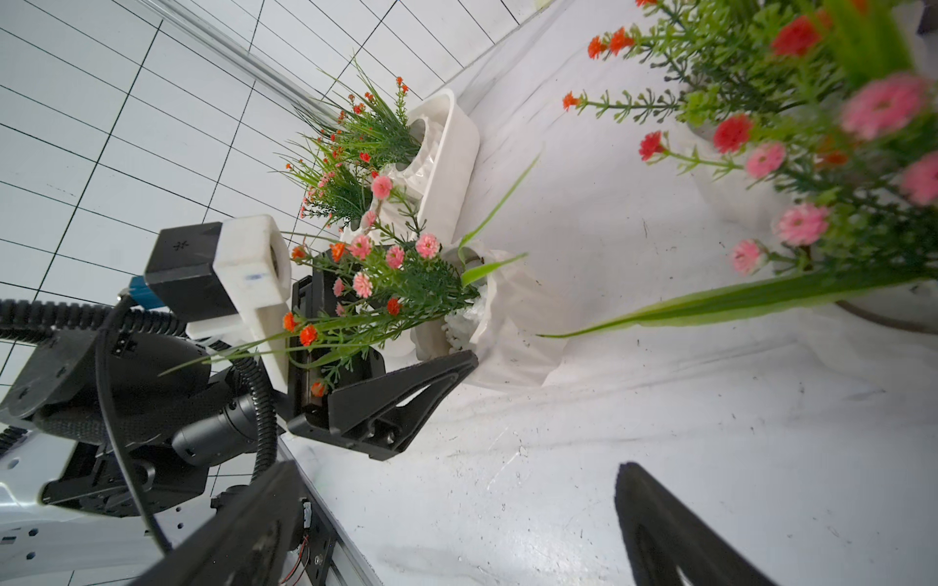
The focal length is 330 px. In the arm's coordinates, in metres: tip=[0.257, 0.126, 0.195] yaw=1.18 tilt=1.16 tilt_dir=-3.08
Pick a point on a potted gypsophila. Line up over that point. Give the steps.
Potted gypsophila: at (740, 52)
Where the gripper would land: (661, 486)
Error right in the picture: about 0.103 m
Error up in the picture: about 0.127 m
Picture right, in the arm's axes = (cos(yaw), sin(yaw)) = (cos(1.18), sin(1.18)) = (0.381, 0.925)
Picture up, in the arm's axes = (-sin(yaw), cos(yaw)) = (-0.925, 0.381)
Move = error right * picture right + error up * picture up = 0.103 * (0.381, 0.925) + 0.127 * (-0.925, 0.381) = (-0.078, 0.144) m
New position = tip + move = (0.257, 0.126) + (-0.078, 0.144) = (0.179, 0.270) m
Length of the move = sqrt((-0.078)^2 + 0.144^2) = 0.164 m
Lined up to begin with (within 0.02 m)? 0.164 >= 0.02, so no
